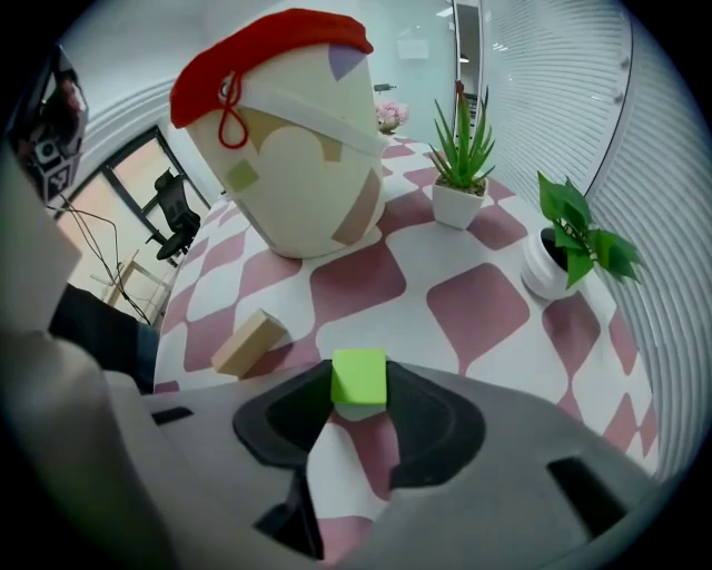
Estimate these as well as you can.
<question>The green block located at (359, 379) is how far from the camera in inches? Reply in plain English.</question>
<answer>The camera is separated from the green block located at (359, 379) by 3.8 inches.</answer>
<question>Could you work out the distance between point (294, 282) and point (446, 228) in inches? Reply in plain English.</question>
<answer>From point (294, 282) to point (446, 228) it is 6.7 inches.</answer>
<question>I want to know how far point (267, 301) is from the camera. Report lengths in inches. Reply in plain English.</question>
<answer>The depth at point (267, 301) is 6.1 inches.</answer>
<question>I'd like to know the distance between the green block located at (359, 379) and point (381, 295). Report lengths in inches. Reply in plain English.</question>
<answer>Going straight from the green block located at (359, 379) to point (381, 295) covers 2.6 inches.</answer>
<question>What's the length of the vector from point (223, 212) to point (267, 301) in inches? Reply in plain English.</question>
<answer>Between point (223, 212) and point (267, 301), the distance is 13.2 inches.</answer>
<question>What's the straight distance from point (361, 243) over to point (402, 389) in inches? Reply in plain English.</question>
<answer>Straight-line distance, point (361, 243) to point (402, 389): 5.5 inches.</answer>
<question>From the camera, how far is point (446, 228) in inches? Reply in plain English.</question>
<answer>Point (446, 228) has a depth from the camera of 6.5 inches.</answer>
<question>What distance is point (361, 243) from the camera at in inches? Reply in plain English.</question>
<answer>The depth of point (361, 243) is 6.9 inches.</answer>
